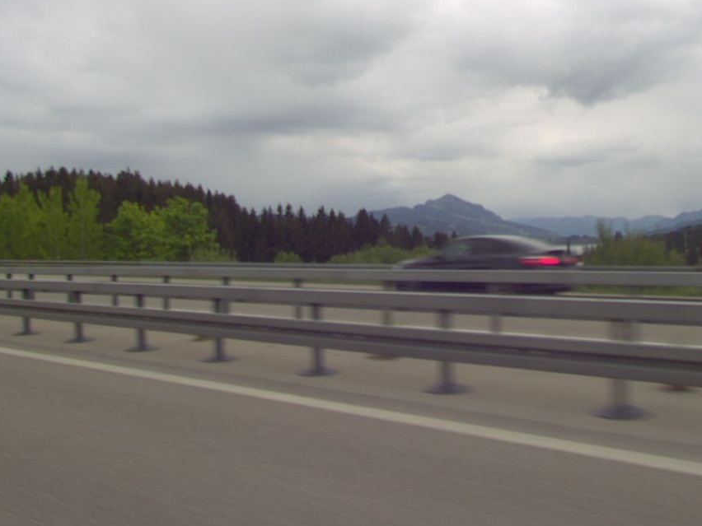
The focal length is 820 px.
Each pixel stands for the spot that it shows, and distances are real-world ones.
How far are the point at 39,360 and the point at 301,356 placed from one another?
369cm

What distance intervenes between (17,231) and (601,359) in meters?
62.7

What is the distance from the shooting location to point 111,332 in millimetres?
15077

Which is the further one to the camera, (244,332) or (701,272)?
(244,332)

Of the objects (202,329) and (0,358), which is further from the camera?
(0,358)

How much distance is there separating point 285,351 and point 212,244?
45349mm

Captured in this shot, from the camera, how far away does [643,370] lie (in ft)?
21.7

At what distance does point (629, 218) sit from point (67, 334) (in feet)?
62.5

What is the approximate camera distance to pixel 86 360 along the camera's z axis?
1168 cm

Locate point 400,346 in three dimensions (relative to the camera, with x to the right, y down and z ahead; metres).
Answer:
(0.53, 0.84, 8.54)

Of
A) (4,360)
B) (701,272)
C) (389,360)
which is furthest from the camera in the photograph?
(4,360)

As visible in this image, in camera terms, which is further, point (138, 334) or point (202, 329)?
point (138, 334)

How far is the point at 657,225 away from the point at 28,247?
4829cm

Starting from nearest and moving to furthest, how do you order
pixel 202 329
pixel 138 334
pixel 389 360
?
pixel 389 360
pixel 202 329
pixel 138 334

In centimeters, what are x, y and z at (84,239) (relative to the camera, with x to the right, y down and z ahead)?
(-1927, -169, 6139)

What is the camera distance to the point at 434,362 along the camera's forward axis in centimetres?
1004

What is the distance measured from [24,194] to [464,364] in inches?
2417

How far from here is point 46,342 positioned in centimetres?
1403

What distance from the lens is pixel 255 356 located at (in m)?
11.3

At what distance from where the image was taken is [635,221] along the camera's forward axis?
27421mm

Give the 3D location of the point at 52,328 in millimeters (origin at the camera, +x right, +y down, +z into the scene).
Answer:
(-5700, 1211, 16280)

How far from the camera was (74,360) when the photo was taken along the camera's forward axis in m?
11.7

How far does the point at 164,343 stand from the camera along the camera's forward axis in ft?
43.0
